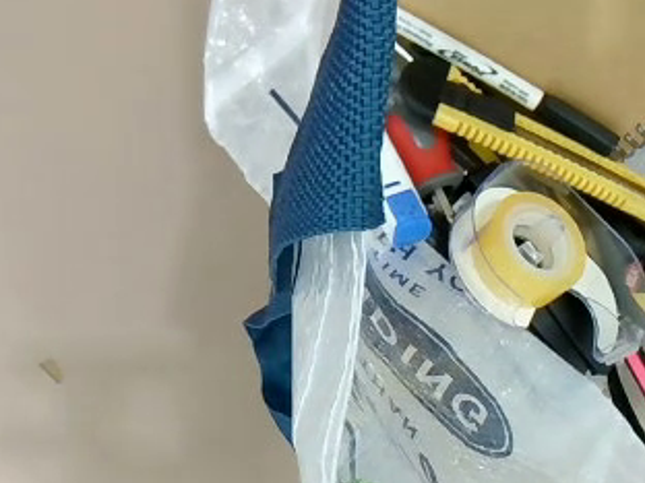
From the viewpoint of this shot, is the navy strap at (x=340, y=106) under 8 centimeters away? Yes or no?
No.
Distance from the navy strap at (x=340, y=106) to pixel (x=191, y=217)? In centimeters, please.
About 25.2 centimeters.
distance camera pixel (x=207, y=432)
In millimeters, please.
About 345 millimeters.
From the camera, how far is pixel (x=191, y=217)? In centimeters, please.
About 35.7 centimeters.
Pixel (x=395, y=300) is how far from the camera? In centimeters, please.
About 17.8 centimeters.
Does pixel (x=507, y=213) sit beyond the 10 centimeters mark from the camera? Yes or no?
Yes.
